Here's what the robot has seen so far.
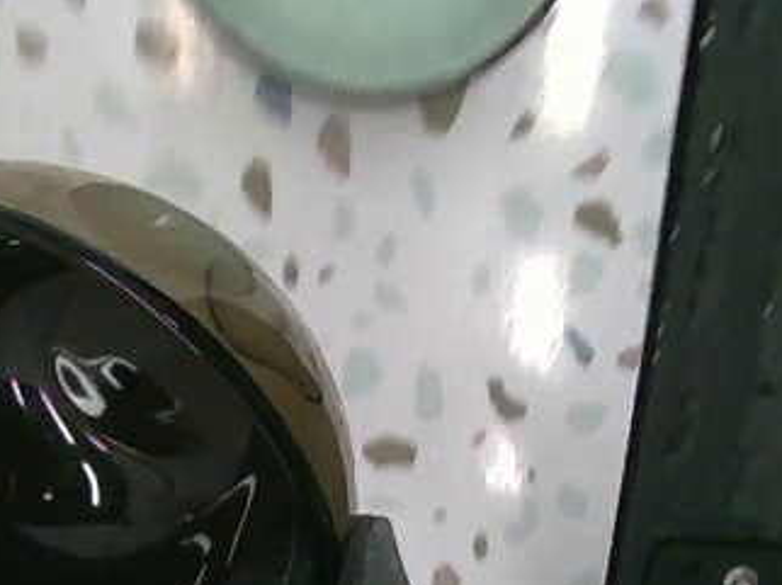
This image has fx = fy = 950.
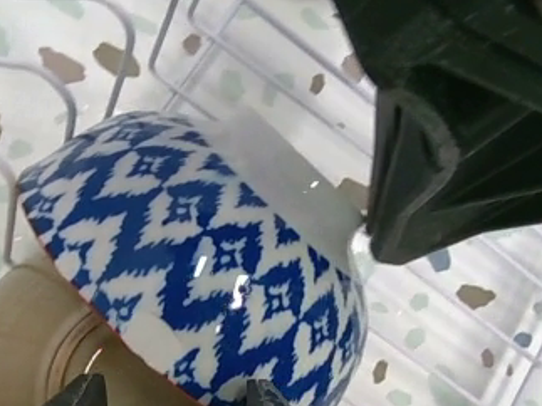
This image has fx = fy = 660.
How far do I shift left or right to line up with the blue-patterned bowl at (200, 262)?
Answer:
0.6 cm right
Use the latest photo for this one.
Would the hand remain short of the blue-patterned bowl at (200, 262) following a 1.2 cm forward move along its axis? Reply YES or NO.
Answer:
YES
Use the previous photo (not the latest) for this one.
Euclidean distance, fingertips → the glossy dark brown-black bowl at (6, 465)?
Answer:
6.9 cm
